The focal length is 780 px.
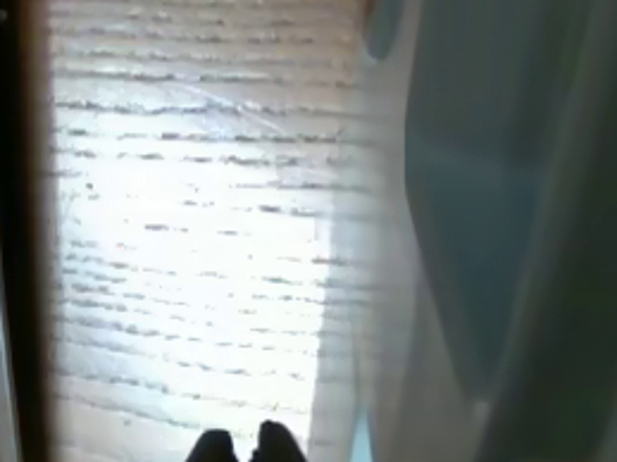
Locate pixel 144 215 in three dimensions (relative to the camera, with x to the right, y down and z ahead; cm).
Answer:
(-3.4, -0.3, 15.9)

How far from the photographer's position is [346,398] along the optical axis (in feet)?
0.584

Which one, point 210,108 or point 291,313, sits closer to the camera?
point 210,108

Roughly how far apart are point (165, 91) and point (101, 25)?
0.056ft

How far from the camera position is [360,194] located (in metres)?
0.154

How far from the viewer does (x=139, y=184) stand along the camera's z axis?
0.509 ft

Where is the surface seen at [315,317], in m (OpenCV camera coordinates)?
(0.001, 0.019, 0.169)

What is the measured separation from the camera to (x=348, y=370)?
0.174m

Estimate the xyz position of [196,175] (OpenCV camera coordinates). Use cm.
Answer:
(-2.3, -1.1, 15.3)

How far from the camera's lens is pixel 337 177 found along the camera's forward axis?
15.3 centimetres

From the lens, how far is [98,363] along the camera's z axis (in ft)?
0.583

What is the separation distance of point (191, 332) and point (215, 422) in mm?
27

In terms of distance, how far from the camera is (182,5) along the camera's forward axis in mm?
137

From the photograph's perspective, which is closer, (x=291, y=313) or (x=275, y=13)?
(x=275, y=13)

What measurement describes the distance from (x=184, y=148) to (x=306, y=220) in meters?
0.028

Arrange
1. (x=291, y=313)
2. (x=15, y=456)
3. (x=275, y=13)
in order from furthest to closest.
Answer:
(x=15, y=456), (x=291, y=313), (x=275, y=13)

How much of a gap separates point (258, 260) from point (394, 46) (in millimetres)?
53

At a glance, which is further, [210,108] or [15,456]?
[15,456]

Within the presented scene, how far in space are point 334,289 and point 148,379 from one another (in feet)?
0.165

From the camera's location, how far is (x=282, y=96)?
14.5cm

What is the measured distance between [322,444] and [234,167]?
0.072 meters

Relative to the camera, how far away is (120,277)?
0.166 m

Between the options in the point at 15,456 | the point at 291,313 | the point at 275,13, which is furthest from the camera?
the point at 15,456
